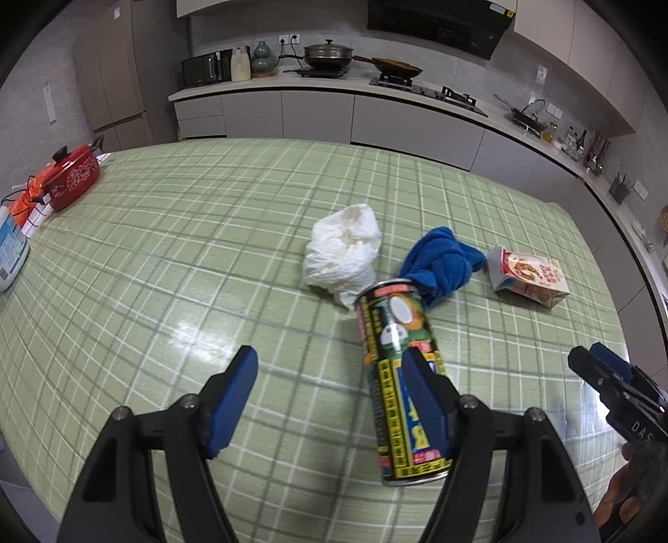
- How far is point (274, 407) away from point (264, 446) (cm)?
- 2.9 cm.
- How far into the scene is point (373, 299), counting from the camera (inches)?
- 6.5 in.
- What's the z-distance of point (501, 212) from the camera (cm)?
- 32.0 cm.
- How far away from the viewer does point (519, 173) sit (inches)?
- 45.6 in.
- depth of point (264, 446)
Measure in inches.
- 5.7 in.
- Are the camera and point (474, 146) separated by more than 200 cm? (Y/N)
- N.
